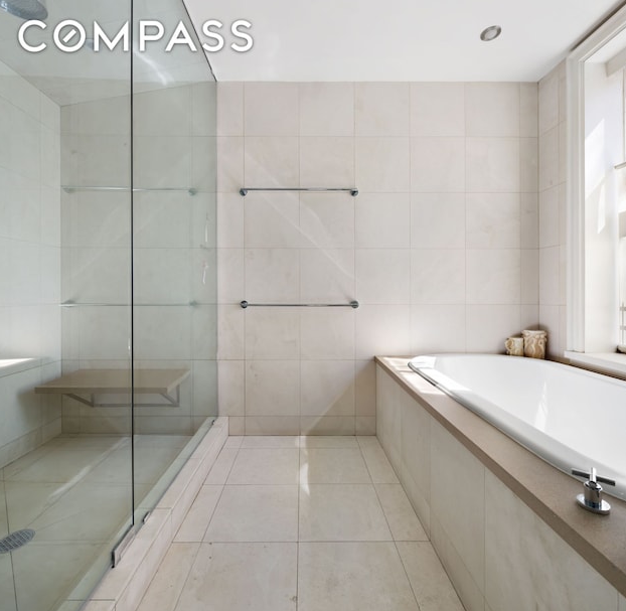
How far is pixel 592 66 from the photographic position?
6.58 ft

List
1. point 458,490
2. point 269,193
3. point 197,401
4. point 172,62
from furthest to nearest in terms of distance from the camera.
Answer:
point 269,193
point 197,401
point 172,62
point 458,490

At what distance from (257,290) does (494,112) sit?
186cm

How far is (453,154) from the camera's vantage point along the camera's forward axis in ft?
7.68

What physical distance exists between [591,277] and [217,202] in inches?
85.4

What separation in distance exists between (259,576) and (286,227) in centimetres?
176

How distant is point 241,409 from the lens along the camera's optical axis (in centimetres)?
235

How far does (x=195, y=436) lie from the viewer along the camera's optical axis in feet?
6.12

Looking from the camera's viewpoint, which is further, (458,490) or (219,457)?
(219,457)

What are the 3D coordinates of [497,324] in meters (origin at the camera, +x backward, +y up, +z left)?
(-2.37, -0.12, -1.17)

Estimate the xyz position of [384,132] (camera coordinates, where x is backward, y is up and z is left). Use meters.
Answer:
(-2.33, 1.08, -0.45)

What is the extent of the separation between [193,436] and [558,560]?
1.56 metres

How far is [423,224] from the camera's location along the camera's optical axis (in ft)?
7.69

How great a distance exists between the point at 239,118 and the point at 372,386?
1.87 m

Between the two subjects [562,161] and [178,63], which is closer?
[178,63]

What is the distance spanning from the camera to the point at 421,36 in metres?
1.93

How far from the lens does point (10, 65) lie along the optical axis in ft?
2.12

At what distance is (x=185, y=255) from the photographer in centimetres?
172

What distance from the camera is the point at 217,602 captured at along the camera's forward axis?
109 centimetres

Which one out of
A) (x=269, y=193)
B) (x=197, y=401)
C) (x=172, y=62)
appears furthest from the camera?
(x=269, y=193)

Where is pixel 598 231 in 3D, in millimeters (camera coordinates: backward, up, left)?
(-2013, 400, -1531)

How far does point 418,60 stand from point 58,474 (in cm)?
248
